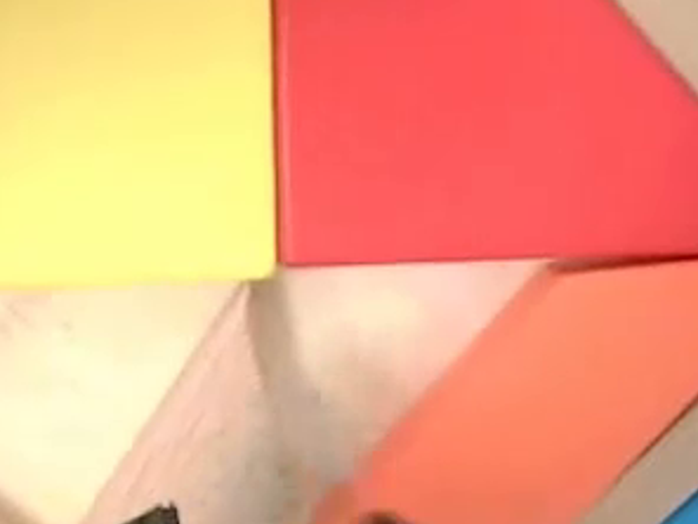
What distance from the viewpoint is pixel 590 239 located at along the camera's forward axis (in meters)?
0.138

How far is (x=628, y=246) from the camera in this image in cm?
13.9

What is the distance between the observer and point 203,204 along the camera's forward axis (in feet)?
0.428

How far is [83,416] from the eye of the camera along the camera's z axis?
5.48 inches

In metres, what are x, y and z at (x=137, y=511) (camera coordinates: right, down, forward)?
(-0.028, 0.033, 0.137)

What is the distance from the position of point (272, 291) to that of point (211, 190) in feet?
0.060

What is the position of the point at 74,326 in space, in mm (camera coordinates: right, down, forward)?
(-36, 8, 138)

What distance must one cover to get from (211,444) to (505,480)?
3.9 centimetres

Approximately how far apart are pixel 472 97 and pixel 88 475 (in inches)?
2.74

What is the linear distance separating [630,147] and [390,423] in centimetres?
4.6

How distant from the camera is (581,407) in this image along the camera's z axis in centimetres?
14.3

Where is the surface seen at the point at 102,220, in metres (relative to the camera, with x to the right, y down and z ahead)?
(-0.030, -0.005, 0.129)

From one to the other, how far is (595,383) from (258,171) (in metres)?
0.052

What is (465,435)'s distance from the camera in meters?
0.141

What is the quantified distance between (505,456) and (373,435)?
1.8 centimetres

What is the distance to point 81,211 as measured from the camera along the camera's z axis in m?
0.129

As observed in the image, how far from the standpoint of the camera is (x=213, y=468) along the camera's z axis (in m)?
0.139

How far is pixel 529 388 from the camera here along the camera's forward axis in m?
0.141
